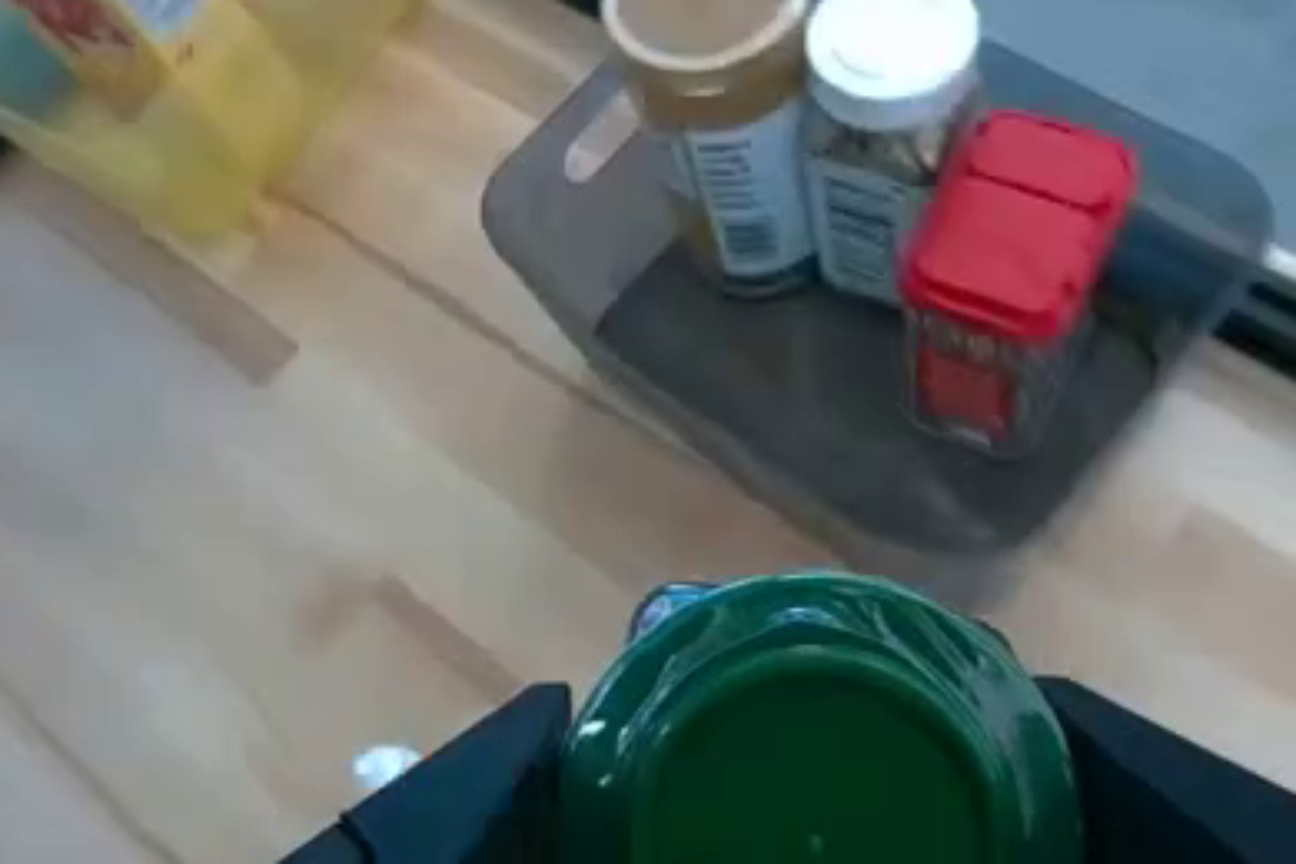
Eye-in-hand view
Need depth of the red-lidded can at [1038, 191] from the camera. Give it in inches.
That's 11in.

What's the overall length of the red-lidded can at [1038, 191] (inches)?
4in, roughly.

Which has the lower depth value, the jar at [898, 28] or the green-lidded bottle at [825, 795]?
The green-lidded bottle is in front.

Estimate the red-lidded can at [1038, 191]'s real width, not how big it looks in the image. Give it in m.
Probably around 0.05m.

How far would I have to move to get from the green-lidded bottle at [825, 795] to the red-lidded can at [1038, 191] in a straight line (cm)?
Just about 24cm.

